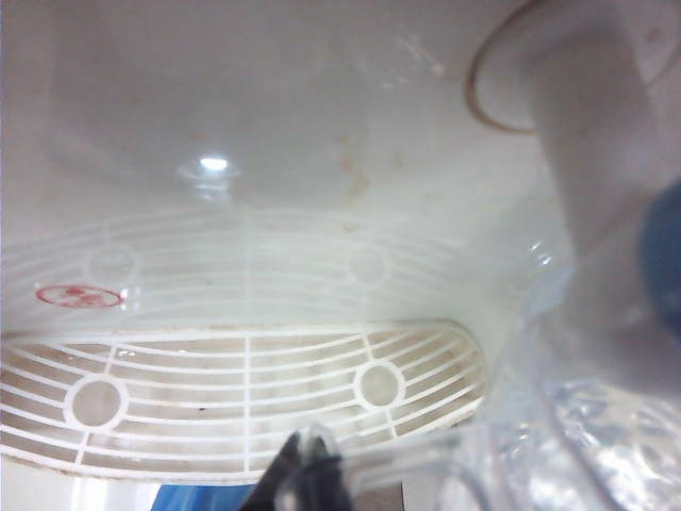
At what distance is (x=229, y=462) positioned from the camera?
0.678ft

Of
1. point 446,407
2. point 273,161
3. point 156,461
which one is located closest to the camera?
point 273,161

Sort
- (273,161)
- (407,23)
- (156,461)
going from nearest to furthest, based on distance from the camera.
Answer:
(407,23), (273,161), (156,461)

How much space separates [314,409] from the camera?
221mm

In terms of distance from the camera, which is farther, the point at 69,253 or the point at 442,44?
the point at 69,253

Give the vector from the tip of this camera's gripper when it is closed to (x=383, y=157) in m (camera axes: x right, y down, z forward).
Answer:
(0.016, -0.058, 0.003)

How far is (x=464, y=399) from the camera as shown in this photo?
23.3cm

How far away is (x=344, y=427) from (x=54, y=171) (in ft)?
0.544

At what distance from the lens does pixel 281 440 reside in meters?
0.214

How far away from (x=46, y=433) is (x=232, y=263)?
123 millimetres

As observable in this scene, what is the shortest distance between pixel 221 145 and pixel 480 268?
0.349ft

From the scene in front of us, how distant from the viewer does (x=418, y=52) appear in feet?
0.237

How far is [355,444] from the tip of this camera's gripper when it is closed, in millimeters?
133

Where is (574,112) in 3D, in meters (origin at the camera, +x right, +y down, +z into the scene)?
(0.037, -0.024, 0.080)

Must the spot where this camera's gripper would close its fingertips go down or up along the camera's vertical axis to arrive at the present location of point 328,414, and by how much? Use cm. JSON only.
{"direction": "down", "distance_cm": 3.4}

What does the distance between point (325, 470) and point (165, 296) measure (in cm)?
11.1

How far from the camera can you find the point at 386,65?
2.92 inches

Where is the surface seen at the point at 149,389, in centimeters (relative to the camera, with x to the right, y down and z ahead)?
(-8.7, 5.7, 21.0)

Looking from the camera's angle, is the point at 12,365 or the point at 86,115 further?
the point at 12,365

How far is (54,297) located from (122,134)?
0.108 meters

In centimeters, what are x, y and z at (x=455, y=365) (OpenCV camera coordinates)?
(5.2, 5.4, 23.8)

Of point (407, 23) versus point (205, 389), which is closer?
point (407, 23)

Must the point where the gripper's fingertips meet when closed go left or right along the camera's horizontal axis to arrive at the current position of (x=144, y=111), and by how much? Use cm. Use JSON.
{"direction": "left", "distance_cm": 2.5}

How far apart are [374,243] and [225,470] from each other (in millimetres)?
129

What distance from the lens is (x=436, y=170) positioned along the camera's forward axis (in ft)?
0.340

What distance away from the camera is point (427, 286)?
0.185 metres

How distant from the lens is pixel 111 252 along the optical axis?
0.135 metres
